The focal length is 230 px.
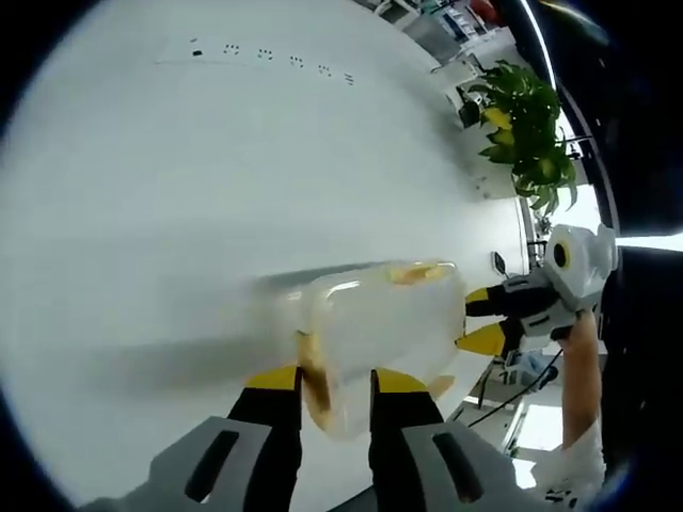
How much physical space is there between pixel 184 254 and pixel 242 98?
0.153 metres

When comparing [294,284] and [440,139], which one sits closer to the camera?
[294,284]

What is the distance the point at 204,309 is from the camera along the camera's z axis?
13.8 cm

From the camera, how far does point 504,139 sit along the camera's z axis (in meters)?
0.298

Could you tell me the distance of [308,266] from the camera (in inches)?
7.51

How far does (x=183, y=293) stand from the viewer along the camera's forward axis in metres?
0.129

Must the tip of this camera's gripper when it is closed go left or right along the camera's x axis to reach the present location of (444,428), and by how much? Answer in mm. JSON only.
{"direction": "right", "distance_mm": 38}

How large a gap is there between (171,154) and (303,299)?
0.538ft

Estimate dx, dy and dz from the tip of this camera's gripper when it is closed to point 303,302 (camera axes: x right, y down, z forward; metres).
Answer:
(-0.026, -0.019, 0.061)

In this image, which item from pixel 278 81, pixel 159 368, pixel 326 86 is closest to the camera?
pixel 159 368

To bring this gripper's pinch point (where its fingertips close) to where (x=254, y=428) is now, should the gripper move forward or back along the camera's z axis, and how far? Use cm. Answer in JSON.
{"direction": "back", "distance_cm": 7.0}

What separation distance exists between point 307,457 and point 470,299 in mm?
244

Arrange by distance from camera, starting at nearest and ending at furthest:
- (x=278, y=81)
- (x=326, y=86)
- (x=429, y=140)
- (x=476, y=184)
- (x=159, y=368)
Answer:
(x=159, y=368)
(x=278, y=81)
(x=326, y=86)
(x=429, y=140)
(x=476, y=184)

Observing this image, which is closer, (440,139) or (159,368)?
(159,368)

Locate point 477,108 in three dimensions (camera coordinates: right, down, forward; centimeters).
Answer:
(41.7, -46.6, 45.5)

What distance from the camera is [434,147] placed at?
360mm

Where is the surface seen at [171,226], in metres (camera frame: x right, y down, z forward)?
(-0.118, -0.026, 0.126)

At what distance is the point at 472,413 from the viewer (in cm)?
191.4

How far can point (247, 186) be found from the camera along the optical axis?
16.2 cm

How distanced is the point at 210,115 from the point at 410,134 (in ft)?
0.973

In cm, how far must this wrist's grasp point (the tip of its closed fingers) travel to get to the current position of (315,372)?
2.4

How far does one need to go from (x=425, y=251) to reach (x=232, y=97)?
298mm

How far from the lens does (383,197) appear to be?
0.254 m

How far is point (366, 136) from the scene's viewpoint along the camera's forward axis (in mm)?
248

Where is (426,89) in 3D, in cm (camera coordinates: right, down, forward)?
(22.2, -44.1, 40.8)

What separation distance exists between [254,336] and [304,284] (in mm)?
60
